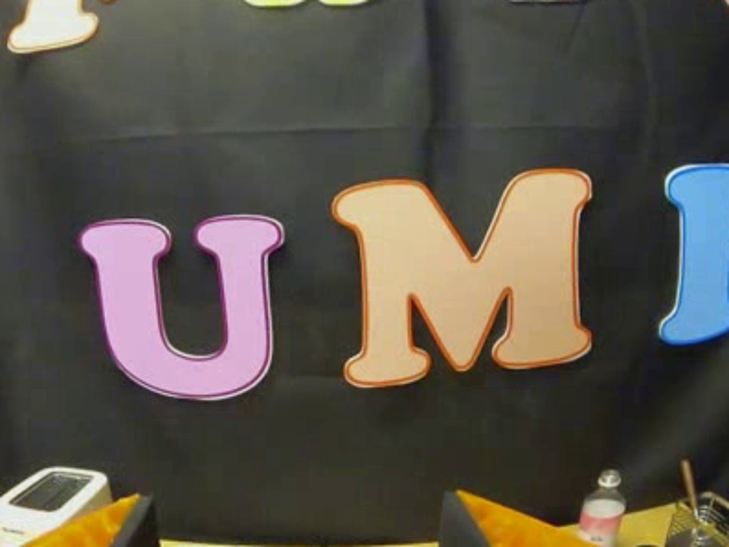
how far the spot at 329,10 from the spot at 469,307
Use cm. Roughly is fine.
About 50 centimeters, straight-line.
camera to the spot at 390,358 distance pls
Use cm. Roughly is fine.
78 centimeters, roughly.
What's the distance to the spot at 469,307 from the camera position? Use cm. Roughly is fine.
The depth is 77 centimeters.
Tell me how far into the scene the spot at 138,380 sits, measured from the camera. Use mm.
About 800 millimeters.
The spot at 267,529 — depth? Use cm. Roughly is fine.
The depth is 83 centimeters.
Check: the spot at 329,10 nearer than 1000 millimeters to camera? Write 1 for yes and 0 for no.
1
